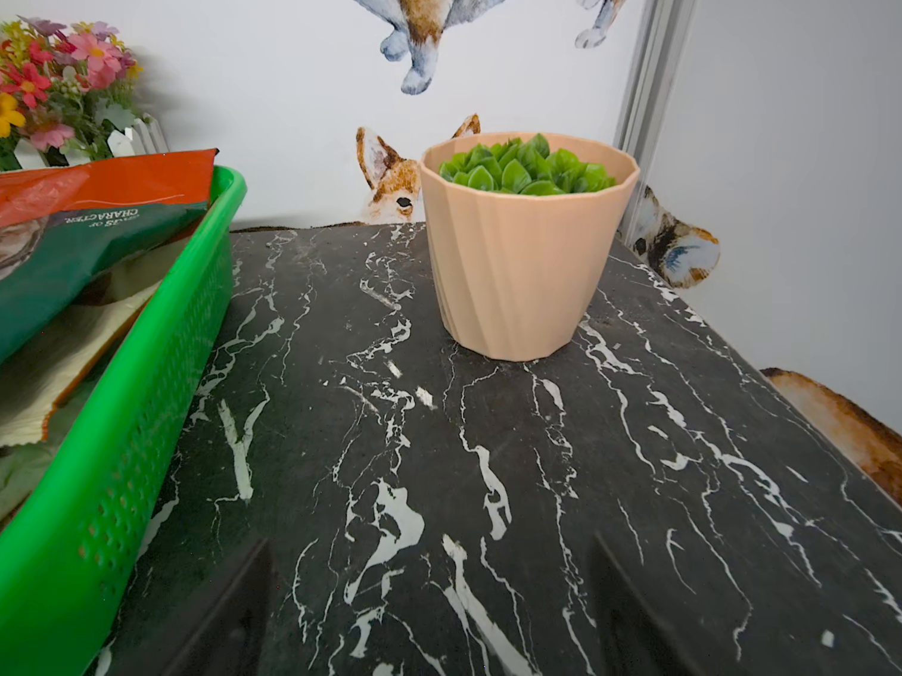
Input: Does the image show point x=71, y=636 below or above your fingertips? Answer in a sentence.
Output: In the image, point x=71, y=636 is below the fingertips.
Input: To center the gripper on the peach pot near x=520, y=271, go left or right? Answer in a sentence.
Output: To reach the peach pot, the hand has to go right.
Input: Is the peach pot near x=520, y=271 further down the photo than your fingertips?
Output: No.
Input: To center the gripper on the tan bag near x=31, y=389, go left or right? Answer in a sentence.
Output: To reach the tan bag, the hand has to go left.
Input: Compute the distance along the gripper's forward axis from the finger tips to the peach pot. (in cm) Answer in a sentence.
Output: Depth-wise, along the approach, the peach pot lies in front of the fingers by 16.3 centimeters.
